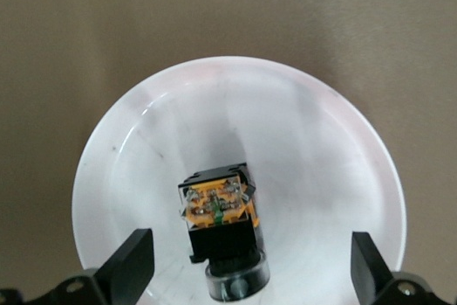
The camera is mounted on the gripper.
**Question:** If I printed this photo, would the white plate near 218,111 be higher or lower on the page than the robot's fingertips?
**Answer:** higher

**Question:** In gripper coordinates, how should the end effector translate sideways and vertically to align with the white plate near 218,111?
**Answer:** left 22 mm, up 59 mm

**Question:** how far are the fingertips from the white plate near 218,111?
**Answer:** roughly 71 mm

